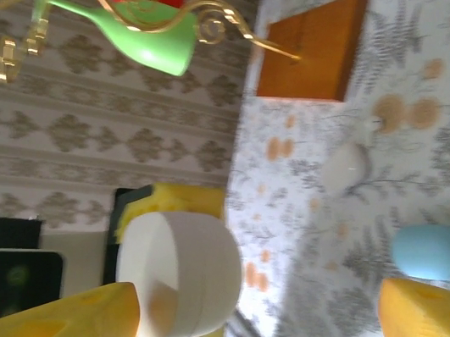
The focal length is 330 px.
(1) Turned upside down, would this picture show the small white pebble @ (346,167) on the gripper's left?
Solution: Yes
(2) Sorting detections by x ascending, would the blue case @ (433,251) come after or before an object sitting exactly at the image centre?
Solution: After
